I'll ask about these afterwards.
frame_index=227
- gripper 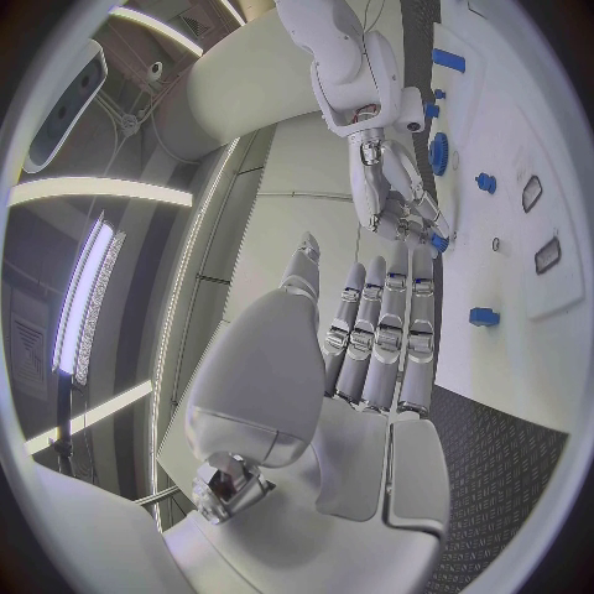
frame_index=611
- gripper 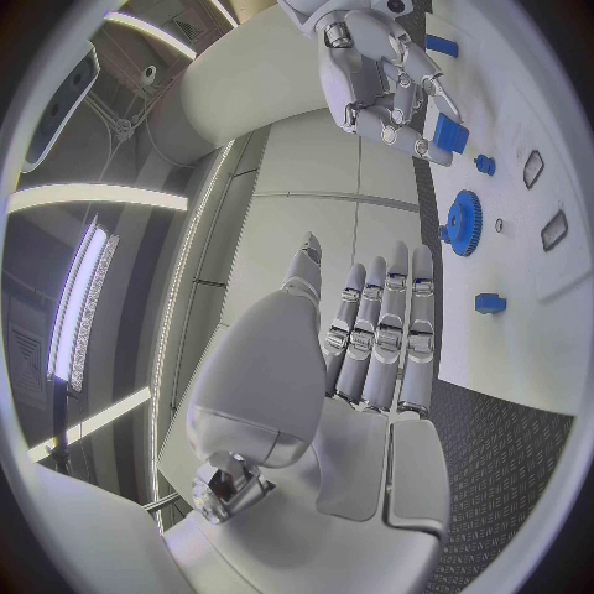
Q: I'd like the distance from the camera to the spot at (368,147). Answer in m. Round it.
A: 1.0 m.
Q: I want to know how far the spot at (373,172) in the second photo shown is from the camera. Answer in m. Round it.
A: 1.0 m.
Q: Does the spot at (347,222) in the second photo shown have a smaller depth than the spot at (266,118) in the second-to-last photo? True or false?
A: True.
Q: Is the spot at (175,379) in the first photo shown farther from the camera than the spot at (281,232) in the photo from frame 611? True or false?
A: True.
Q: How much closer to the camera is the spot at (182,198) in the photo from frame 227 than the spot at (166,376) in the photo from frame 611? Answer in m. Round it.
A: 0.2 m.
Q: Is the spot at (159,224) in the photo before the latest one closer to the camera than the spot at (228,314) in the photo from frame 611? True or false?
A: False.
